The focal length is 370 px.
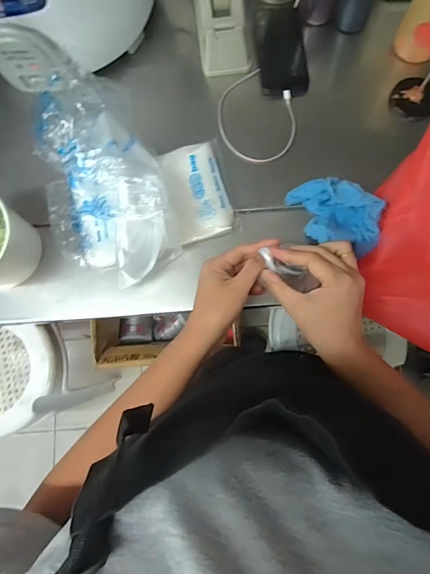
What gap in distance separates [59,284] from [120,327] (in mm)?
553

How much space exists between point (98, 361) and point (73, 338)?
0.473 meters

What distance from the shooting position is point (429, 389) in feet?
3.223

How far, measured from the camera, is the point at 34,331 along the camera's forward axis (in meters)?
0.910

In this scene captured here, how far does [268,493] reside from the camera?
214 millimetres

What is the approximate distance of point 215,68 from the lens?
57.5 centimetres

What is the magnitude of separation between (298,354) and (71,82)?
492mm

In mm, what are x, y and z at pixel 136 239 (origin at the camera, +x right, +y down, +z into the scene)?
(-104, -66, 506)

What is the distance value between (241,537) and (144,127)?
27.63 inches

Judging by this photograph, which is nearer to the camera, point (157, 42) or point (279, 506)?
point (279, 506)

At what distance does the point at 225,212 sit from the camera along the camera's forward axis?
537 mm

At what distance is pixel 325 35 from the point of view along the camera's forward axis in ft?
2.024

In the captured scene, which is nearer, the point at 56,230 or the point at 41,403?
the point at 56,230

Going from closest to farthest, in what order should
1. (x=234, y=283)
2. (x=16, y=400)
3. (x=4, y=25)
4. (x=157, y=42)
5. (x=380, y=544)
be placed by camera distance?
1. (x=380, y=544)
2. (x=234, y=283)
3. (x=4, y=25)
4. (x=157, y=42)
5. (x=16, y=400)

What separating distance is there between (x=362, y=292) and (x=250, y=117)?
36.4 centimetres

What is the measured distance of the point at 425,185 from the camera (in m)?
0.382

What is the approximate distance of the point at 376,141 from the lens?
730 mm

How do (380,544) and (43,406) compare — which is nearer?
(380,544)

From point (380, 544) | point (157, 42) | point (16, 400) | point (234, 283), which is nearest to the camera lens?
point (380, 544)

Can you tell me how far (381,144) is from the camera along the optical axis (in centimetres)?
73.0

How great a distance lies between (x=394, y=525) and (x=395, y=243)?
30.0cm

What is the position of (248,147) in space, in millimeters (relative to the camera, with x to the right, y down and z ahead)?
(56, -231, 598)

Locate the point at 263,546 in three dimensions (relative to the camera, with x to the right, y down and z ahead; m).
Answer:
(0.024, 0.123, 0.188)
